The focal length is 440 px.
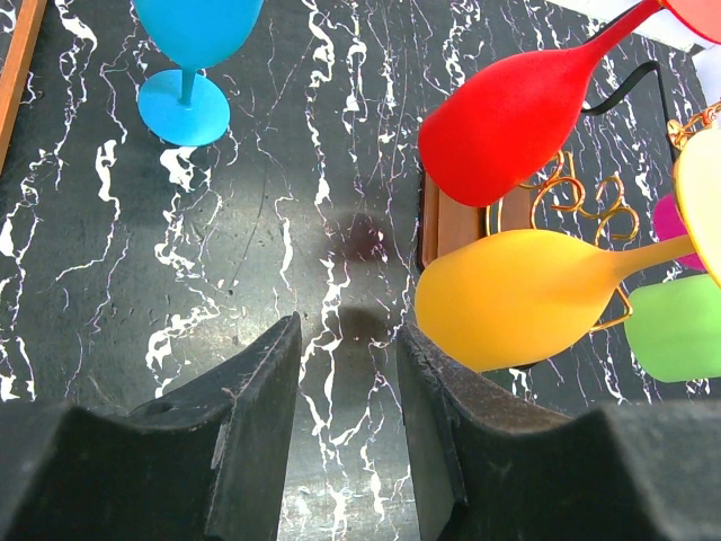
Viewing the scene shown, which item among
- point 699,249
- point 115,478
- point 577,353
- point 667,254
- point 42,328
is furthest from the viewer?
point 577,353

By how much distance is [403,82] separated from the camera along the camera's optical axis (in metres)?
0.486

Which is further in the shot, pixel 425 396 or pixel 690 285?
pixel 690 285

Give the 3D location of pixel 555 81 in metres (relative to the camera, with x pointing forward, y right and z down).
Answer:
(0.243, 0.113, -0.106)

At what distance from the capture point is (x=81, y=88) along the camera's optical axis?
347 millimetres

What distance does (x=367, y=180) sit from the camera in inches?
16.93

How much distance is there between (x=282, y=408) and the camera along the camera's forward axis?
4.47 inches

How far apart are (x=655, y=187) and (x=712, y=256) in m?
0.592

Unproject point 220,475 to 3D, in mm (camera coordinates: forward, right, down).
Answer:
(63, -19, 29)

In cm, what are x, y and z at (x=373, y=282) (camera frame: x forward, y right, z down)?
(40.1, 1.9, 0.8)

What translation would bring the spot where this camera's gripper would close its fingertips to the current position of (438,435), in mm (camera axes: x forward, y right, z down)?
(-73, 17, 9)

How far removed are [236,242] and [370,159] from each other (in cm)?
16.2

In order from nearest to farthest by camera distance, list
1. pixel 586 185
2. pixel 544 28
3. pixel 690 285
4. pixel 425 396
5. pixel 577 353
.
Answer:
pixel 425 396 → pixel 690 285 → pixel 577 353 → pixel 586 185 → pixel 544 28

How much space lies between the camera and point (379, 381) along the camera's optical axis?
0.377m

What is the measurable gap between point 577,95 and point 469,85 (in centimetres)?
6.6

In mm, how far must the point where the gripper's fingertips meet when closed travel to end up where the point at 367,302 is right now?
245

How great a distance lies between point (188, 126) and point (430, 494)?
0.364m

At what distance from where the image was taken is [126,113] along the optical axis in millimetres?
355

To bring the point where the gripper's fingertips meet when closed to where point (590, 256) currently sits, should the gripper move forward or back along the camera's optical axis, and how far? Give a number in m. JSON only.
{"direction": "forward", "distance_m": 0.057}

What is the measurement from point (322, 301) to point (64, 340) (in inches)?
7.46

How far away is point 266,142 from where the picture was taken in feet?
1.307

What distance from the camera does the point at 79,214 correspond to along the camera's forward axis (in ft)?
1.054

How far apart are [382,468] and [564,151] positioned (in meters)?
0.452

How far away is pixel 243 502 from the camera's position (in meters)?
0.075

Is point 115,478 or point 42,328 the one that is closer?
point 115,478

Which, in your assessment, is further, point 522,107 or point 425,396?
point 522,107

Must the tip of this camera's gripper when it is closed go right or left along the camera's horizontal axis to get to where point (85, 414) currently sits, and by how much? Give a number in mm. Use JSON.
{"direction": "left", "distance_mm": 21}
